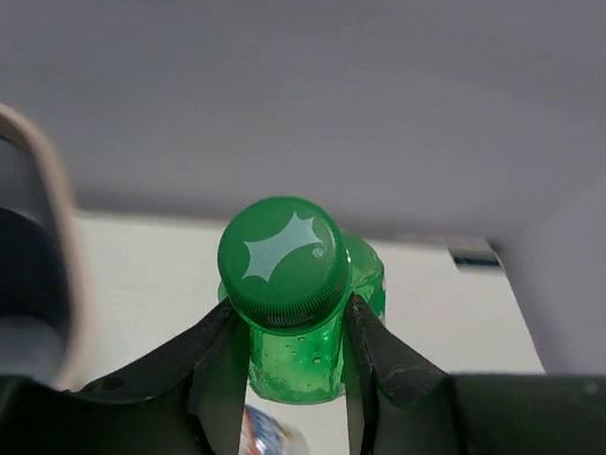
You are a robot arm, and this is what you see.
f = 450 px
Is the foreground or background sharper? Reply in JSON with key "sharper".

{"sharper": "foreground"}

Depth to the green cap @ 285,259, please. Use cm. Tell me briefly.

About 10.9 cm from the camera.

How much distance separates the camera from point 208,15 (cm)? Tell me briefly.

44.7 cm from the camera.

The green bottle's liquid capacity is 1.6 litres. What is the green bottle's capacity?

The green bottle's capacity is 1.6 litres.

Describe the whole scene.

A black gripper holds a translucent green bottle with its cap facing the camera. Behind it are a white surface and a plain grey background, both blurred. A pale-rimmed object with a dark interior is at the left edge, and a small dark item sits near the far right of the surface.

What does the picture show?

It shows a green bottle held between the dark fingers of a gripper above a white surface.

